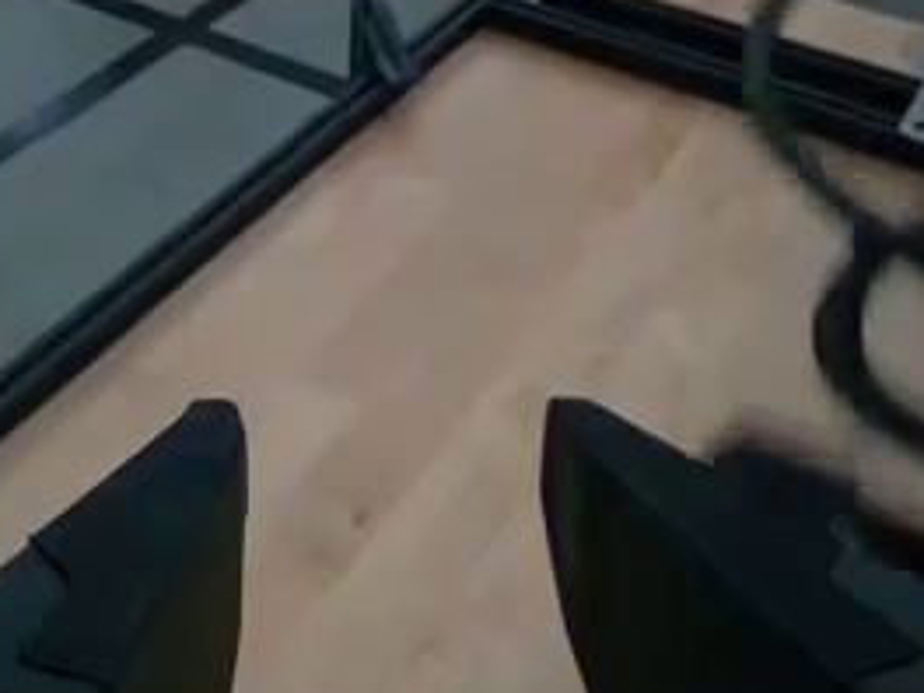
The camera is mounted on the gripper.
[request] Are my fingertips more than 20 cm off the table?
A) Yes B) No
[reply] A
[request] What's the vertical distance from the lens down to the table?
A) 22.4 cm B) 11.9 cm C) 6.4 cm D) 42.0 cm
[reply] D
